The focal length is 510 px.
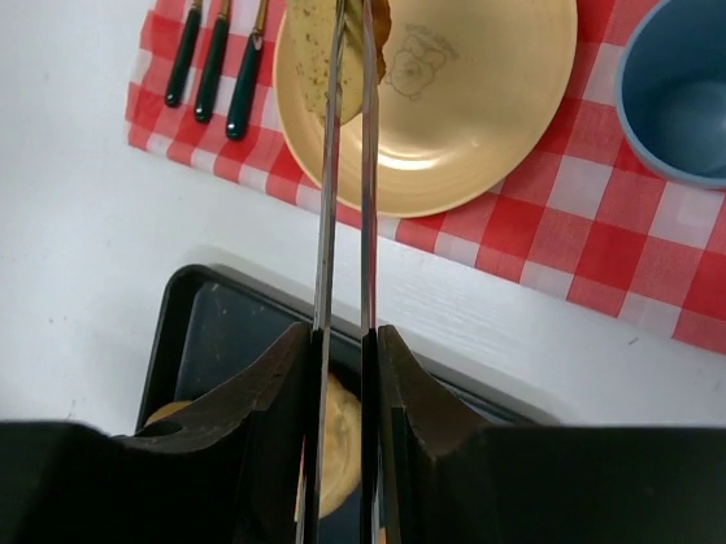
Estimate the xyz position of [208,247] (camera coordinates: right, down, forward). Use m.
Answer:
(-0.133, -0.021, 0.437)

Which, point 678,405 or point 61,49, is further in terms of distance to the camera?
point 61,49

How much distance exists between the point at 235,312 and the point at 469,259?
0.682 ft

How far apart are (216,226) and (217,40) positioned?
0.492ft

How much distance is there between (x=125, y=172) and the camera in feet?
1.57

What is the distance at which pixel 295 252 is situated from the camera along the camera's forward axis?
396mm

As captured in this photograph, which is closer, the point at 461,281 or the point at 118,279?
the point at 461,281

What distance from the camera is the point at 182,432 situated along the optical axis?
7.2 centimetres

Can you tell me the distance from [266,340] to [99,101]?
29.4 cm

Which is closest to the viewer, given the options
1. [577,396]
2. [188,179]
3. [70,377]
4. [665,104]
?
[665,104]

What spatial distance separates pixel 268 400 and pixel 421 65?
293 mm

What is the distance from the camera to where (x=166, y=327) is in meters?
0.44

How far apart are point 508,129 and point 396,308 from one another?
0.458ft

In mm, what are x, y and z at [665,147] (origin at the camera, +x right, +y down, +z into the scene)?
(164, -68, 274)

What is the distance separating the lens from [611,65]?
28.1 centimetres

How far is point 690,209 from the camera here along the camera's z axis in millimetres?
271

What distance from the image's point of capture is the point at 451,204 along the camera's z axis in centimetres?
30.6

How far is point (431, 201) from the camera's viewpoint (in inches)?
12.50

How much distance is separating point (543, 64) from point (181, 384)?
39.0 cm

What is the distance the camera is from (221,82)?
415 millimetres

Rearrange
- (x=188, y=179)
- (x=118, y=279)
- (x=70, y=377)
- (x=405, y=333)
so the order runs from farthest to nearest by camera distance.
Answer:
(x=70, y=377)
(x=118, y=279)
(x=188, y=179)
(x=405, y=333)

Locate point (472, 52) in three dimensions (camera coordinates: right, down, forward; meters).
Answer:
(0.068, -0.136, 0.315)
